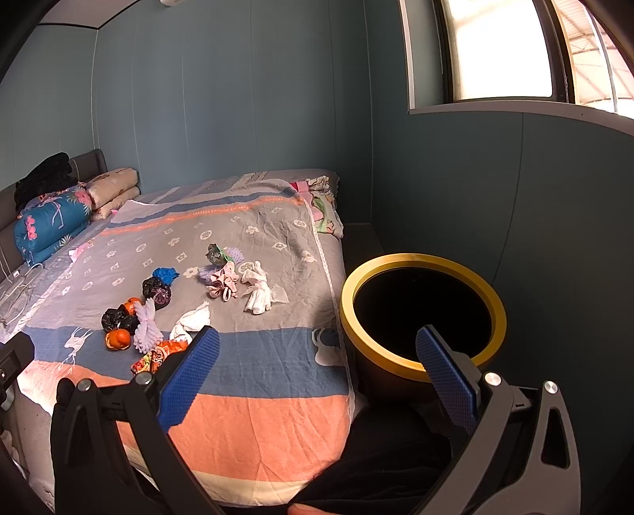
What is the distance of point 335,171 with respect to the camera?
70.57 inches

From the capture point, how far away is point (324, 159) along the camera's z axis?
1.741 m

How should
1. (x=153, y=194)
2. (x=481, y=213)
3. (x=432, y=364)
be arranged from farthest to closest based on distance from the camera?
(x=153, y=194) > (x=481, y=213) > (x=432, y=364)

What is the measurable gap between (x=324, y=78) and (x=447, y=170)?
4.436 feet

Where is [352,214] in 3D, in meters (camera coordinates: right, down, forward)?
(0.280, -0.344, 1.961)

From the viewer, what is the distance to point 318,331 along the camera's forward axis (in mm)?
393

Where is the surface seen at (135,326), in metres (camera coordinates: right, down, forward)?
(-0.375, 0.143, 0.379)

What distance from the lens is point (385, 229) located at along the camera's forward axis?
1497 mm

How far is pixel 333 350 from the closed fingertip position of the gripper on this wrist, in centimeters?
25.9

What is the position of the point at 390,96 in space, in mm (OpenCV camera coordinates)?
(387, -856, 1054)

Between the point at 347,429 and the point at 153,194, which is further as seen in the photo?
the point at 153,194

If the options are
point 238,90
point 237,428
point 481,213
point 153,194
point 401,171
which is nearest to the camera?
point 237,428

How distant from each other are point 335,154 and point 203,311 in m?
1.606

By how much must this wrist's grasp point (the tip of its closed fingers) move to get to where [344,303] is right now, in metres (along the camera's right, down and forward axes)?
(0.036, 0.031, 0.217)

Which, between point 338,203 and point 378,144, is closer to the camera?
point 378,144

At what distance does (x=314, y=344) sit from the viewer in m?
0.367

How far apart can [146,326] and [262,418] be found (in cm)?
27.6

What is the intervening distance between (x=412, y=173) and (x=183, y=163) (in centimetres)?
180.2

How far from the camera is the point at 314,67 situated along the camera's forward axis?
1373 millimetres

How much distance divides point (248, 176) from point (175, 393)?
1.821 metres

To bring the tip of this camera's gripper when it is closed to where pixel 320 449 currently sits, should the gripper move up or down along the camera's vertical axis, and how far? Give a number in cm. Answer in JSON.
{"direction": "down", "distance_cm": 19.4}

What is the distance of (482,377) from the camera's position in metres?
0.062

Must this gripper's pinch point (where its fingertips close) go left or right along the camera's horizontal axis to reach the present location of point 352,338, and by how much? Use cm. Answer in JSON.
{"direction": "right", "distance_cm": 4.2}

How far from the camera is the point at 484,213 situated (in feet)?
1.537

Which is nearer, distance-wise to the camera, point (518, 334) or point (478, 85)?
point (518, 334)

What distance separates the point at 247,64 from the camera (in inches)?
52.97

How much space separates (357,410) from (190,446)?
0.239 meters
